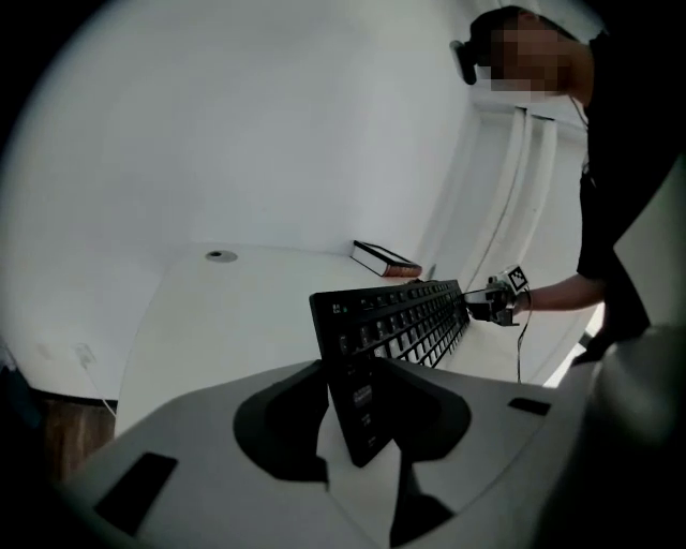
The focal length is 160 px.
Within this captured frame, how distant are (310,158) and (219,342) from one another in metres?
0.466

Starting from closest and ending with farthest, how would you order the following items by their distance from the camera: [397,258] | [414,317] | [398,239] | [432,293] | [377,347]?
1. [377,347]
2. [414,317]
3. [432,293]
4. [397,258]
5. [398,239]

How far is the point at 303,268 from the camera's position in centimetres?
38.1

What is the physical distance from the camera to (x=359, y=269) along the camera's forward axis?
50.8 centimetres

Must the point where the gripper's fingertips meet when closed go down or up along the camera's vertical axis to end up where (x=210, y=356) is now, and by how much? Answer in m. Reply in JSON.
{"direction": "down", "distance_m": 0.025}

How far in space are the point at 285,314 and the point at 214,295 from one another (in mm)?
109

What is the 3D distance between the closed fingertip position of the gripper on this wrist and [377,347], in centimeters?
1.6

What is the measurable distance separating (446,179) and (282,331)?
109.7cm

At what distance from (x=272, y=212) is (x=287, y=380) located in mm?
437

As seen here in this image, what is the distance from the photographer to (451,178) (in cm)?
80.4

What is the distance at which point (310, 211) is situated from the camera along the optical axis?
18.19 inches

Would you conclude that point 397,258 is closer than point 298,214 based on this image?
No

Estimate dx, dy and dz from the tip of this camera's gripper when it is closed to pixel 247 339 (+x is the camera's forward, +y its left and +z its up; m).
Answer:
(0.046, 0.116, -0.017)

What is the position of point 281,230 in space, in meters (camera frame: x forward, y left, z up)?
(0.438, 0.183, 0.131)

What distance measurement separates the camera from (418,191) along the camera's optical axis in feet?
2.268

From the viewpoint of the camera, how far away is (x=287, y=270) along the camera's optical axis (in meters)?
0.342

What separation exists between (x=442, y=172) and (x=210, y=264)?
3.520 ft

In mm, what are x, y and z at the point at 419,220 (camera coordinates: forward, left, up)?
(802, -401, 298)

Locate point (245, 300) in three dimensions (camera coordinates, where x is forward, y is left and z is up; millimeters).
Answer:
(211, 143, -36)

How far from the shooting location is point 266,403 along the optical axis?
0.148 feet

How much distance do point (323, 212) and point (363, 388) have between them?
1.590 feet

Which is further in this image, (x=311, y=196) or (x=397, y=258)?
(x=397, y=258)

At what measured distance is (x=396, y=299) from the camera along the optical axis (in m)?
0.133

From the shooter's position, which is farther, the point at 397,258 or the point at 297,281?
the point at 397,258

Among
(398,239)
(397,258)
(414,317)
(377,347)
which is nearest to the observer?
(377,347)

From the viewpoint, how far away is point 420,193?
27.84 inches

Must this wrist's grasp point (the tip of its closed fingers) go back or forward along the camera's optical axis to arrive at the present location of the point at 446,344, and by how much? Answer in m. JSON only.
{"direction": "forward", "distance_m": 0.067}
